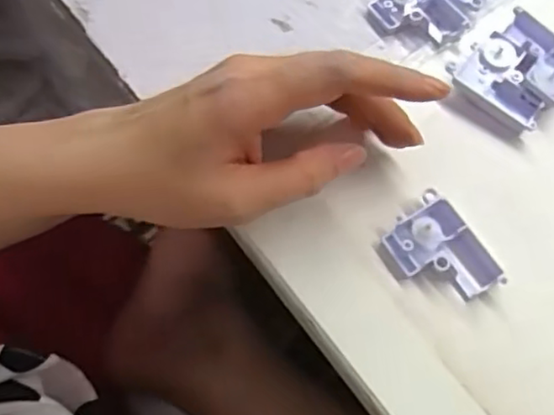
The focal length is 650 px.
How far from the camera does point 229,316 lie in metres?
0.529

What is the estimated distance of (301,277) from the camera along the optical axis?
11.64 inches

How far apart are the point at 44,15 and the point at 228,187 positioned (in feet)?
2.229

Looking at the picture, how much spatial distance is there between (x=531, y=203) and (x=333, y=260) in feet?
0.337

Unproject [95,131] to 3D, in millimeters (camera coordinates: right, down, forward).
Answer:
(-81, -35, 295)

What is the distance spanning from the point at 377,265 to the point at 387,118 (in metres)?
0.067

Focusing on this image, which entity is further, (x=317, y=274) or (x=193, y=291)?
(x=193, y=291)

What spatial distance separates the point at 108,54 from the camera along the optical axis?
34.3 centimetres

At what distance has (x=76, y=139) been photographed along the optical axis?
11.65 inches

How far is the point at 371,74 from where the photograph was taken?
24.4cm

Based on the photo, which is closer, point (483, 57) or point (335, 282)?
point (335, 282)

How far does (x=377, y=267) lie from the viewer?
0.295m

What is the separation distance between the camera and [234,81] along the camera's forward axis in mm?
254

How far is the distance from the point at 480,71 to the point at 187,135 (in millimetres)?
161

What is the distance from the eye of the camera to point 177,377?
521 mm

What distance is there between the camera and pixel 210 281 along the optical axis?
532mm

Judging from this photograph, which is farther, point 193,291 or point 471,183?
point 193,291

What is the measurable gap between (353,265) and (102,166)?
118 mm

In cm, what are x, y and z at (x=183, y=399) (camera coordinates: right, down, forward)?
(-7.0, 14.5, 52.2)

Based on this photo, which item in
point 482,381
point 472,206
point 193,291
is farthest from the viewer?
point 193,291

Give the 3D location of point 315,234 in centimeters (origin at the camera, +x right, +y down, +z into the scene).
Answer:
(1.9, 1.2, 30.3)

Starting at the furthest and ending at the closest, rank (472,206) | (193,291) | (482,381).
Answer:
(193,291)
(472,206)
(482,381)
